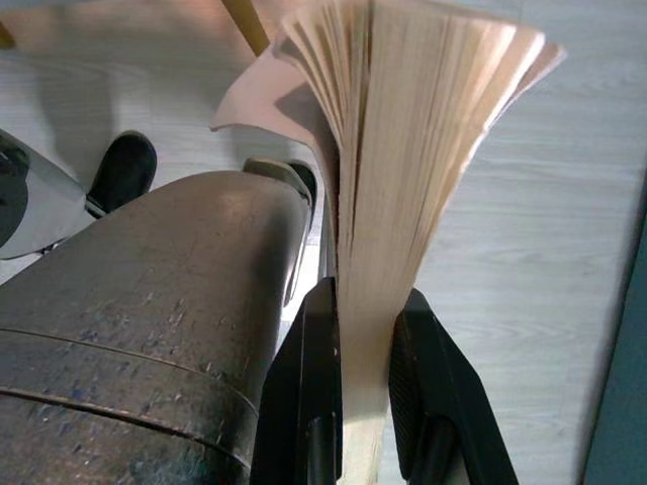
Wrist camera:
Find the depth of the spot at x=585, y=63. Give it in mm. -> 593
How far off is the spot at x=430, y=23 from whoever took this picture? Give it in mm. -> 67
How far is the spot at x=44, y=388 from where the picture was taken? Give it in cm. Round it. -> 8
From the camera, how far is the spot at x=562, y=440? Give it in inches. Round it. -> 30
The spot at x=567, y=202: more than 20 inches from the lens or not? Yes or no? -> yes
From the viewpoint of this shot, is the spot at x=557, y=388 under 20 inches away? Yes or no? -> no
